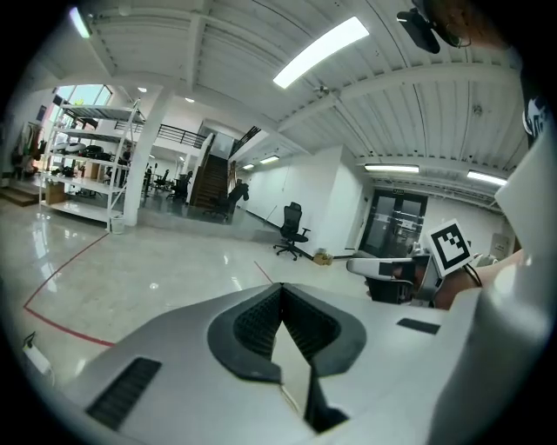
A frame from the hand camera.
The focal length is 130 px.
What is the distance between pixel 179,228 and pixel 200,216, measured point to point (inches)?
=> It's about 24.2 inches.
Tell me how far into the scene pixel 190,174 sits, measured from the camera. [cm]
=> 418.1 centimeters or so.
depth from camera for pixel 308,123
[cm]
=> Close to 231.8 centimeters.
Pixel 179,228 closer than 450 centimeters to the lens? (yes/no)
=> Yes
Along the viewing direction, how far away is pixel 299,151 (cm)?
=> Somewhere near 382.7 centimeters.
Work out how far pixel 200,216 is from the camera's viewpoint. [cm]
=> Close to 276.7 centimeters.
